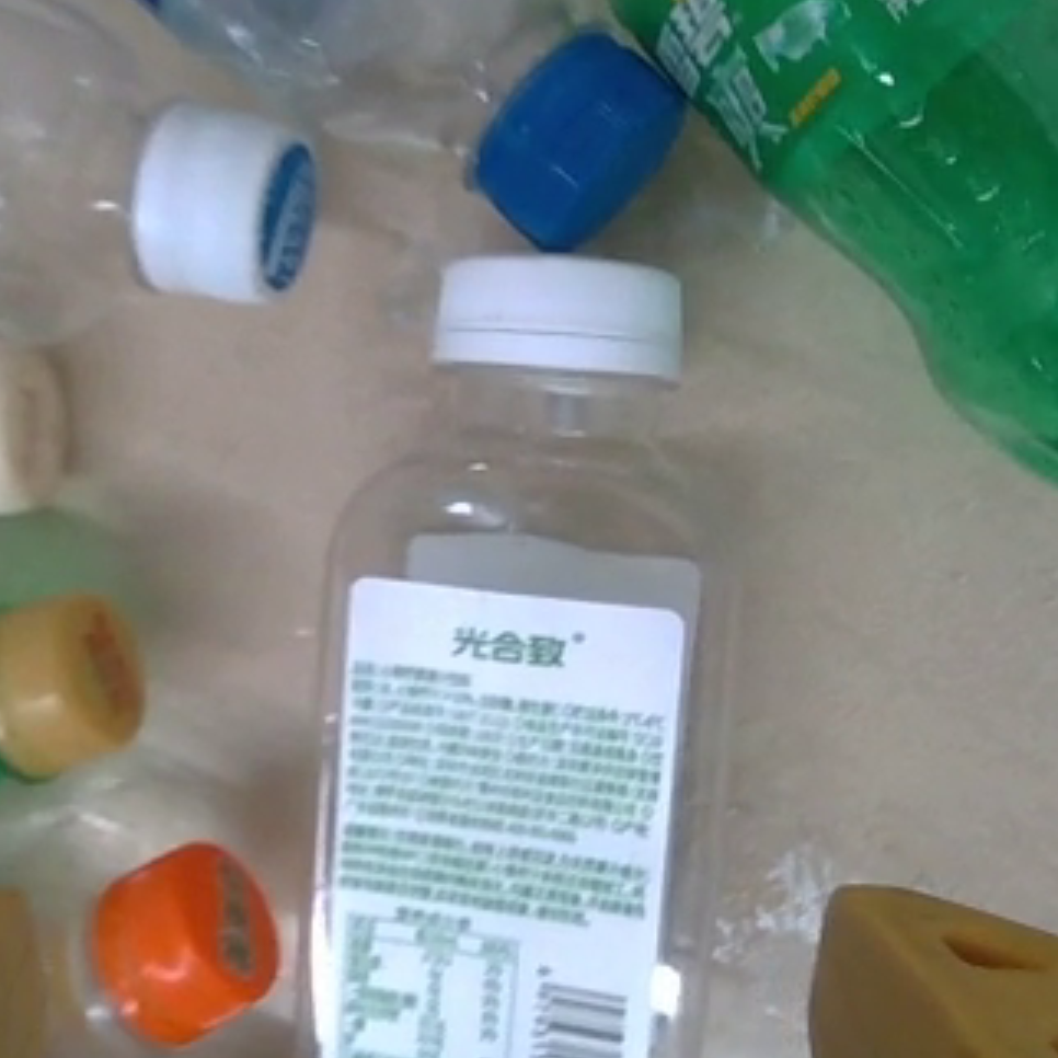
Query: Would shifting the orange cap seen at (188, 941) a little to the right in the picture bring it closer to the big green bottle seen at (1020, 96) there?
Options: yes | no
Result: yes
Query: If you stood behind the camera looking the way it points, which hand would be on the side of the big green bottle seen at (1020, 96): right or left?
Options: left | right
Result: right
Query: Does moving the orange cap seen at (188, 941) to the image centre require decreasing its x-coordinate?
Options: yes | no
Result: no
